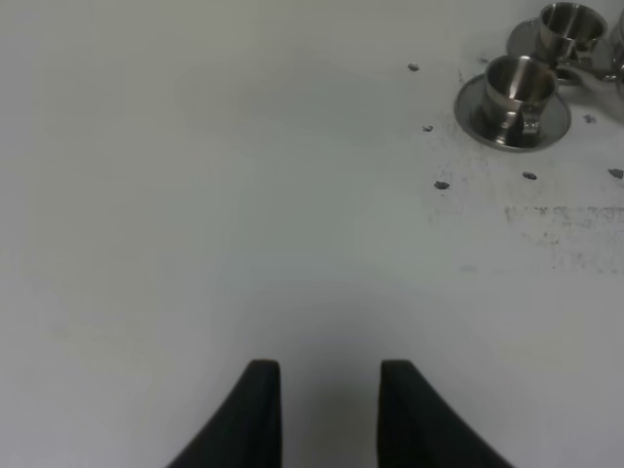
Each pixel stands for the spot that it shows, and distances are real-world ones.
The Euclidean distance from the spot at (109, 78) to the spot at (68, 53) measures 2.2 inches.
The spot at (113, 86) has a depth from the camera of 20.7 inches.
The distance between the lens and the spot at (541, 401) is 14.4 inches.
The spot at (113, 86) and the spot at (227, 154) sit about 5.2 inches from each other.
The straight-line distance between the spot at (578, 256) and the spot at (194, 286) is 10.8 inches.
Between the spot at (109, 78) and the spot at (194, 286), the one that lies farther from the camera is the spot at (109, 78).
The spot at (578, 256) appears at a camera distance of 16.8 inches.
From the lens, the spot at (227, 154) is about 18.9 inches away.
